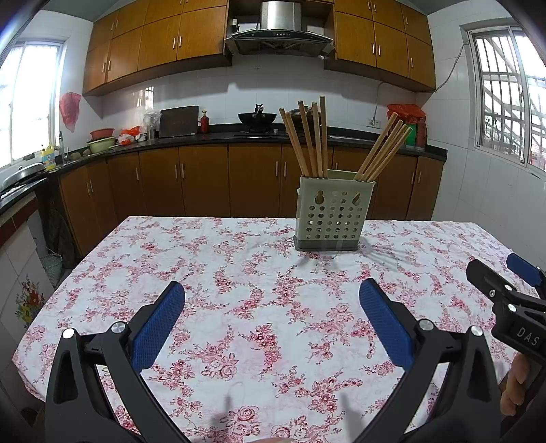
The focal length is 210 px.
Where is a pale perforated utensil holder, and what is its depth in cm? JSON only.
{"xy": [330, 225], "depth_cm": 37.8}
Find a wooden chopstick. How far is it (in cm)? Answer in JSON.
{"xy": [376, 143], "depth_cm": 28.0}
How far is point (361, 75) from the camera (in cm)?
160.9
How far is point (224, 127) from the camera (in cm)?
185.1
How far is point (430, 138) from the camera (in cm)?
159.5
